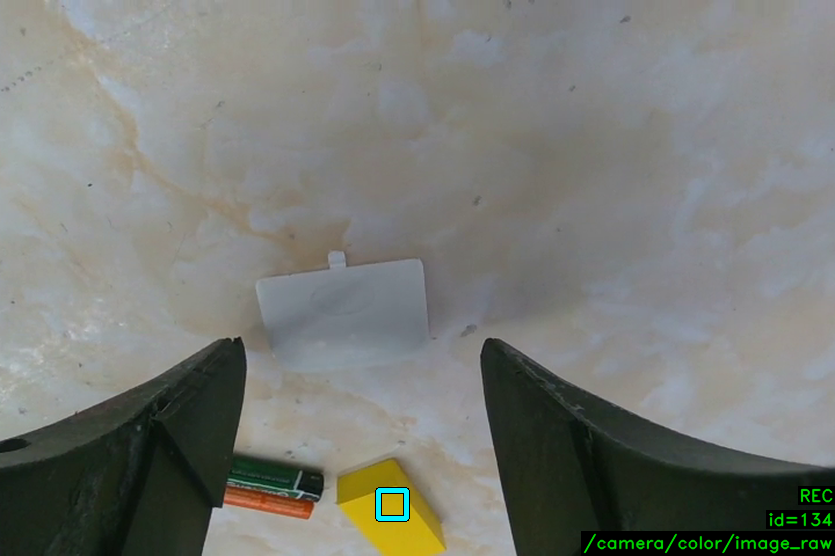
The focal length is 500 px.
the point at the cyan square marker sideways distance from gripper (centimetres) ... right by 1.1
